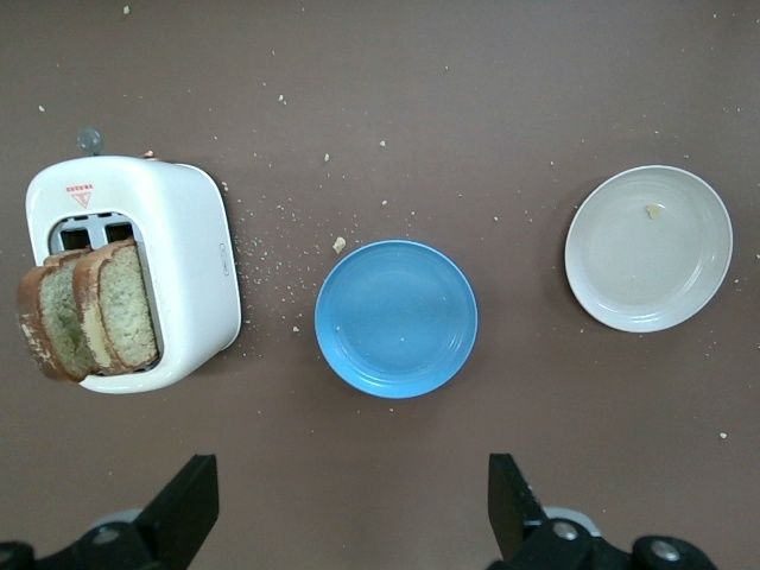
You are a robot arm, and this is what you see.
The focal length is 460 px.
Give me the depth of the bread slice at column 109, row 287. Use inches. Around 14.5 in
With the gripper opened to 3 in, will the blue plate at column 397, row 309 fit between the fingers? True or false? False
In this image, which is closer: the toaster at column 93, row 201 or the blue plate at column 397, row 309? The toaster
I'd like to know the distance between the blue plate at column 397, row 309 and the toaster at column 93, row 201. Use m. Around 0.338 m
